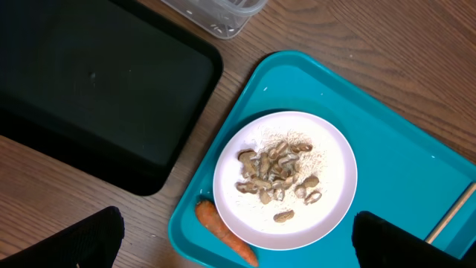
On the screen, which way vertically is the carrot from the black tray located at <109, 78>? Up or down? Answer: down
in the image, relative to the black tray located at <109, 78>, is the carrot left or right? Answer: right
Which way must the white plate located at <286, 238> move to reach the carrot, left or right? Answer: left
